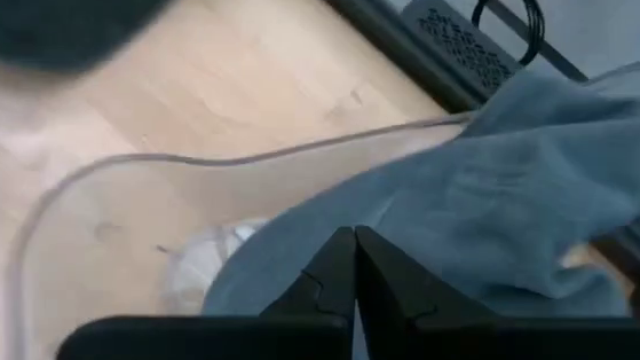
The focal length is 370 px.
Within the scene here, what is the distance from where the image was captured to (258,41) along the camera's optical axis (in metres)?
0.248

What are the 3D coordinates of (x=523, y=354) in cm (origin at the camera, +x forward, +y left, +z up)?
(3.5, -1.9, -1.6)

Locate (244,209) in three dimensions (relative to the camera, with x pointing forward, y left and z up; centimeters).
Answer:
(21.8, 4.4, -1.7)

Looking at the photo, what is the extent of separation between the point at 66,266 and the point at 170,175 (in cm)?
7.0

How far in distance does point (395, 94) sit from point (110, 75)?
0.183m

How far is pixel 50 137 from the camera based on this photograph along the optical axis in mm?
208

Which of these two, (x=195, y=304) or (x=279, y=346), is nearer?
(x=279, y=346)

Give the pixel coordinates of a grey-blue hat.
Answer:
(497, 187)

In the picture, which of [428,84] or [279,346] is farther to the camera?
[428,84]

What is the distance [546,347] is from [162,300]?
199mm

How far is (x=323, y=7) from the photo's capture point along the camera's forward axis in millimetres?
265

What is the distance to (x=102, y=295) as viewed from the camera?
192 mm

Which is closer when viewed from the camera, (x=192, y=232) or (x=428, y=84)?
(x=192, y=232)

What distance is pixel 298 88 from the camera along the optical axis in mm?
244

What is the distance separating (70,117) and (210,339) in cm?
22.9

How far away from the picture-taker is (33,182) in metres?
0.200

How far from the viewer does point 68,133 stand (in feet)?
0.689

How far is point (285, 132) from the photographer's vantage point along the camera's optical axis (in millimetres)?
235
